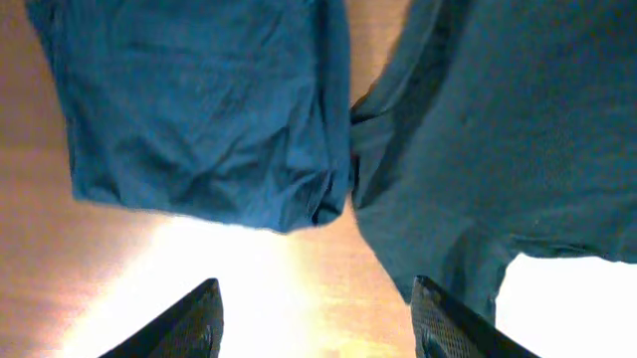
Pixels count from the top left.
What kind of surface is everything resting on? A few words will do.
A wooden surface

Depth order question: does pixel (356, 293) come after pixel (524, 99) going away from the camera? Answer yes or no.
yes

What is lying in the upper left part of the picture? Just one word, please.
Cloth

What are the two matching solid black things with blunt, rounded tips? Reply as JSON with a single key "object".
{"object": "gripper fingers"}

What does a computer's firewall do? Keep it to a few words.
Blocks unwanted network traffic

For the log: distance between pixel (554, 288) and pixel (219, 243) in millimeters? Digits only.
362

Who is nearer to the camera, pixel (219, 243) or the point @ (518, 129)?
point @ (518, 129)

Say how far the point @ (518, 129) is from pixel (411, 331). Give it in millimeters. Digits only.
246

